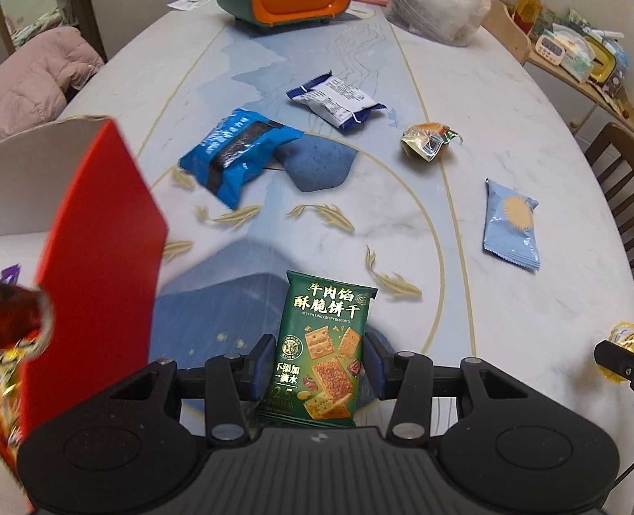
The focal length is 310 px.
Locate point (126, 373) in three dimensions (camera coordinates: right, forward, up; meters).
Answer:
(-0.106, 0.139, -0.063)

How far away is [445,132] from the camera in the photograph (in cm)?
24.5

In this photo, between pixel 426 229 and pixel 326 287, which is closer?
pixel 326 287

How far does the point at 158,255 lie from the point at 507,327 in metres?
0.26

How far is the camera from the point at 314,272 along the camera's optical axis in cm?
20.9

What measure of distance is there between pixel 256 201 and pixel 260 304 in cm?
8.2

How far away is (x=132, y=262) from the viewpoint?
15.6 cm

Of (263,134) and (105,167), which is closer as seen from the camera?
(105,167)

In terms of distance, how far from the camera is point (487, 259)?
22.7cm

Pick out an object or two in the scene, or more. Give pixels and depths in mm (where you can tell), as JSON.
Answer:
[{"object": "red box", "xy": [99, 256], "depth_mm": 121}, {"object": "green biscuit packet", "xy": [324, 347], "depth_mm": 141}, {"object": "small gold-green wrapped cake", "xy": [427, 138], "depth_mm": 241}, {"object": "sun", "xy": [514, 220], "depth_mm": 232}, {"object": "pink quilt", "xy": [38, 80]}, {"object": "bright blue packet", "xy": [235, 151], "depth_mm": 214}]

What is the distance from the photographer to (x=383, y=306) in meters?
0.20

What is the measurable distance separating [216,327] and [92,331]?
8.4 cm

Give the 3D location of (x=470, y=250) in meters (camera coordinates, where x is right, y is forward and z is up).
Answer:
(0.125, 0.230, 0.006)

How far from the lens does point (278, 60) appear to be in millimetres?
336

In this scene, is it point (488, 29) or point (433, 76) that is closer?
point (433, 76)

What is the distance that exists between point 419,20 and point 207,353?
0.60 meters

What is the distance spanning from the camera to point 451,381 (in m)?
0.09

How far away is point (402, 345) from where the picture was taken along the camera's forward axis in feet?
0.63
